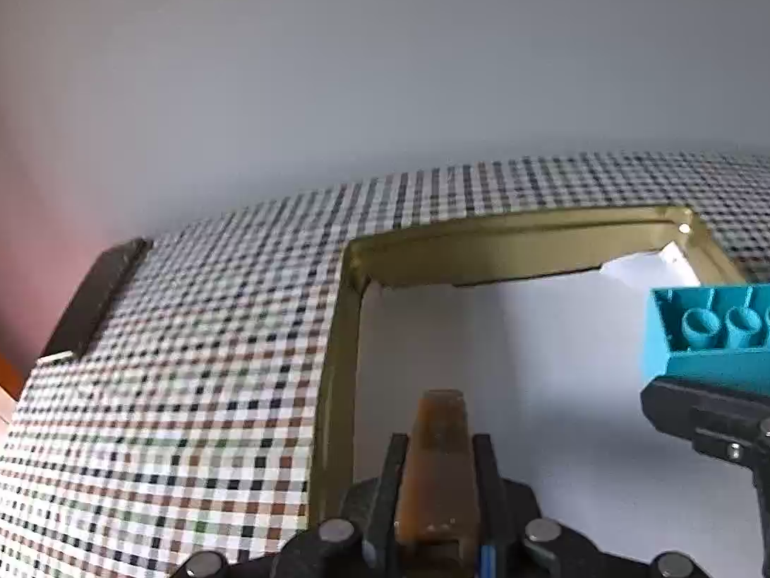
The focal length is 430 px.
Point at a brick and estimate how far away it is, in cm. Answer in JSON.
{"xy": [733, 337], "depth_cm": 12.2}
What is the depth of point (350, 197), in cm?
36.9
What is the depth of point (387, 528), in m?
0.081
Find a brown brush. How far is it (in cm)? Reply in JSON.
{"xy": [440, 470], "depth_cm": 10.2}
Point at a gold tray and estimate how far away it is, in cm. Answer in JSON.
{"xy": [339, 352], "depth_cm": 19.0}
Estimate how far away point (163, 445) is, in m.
0.214
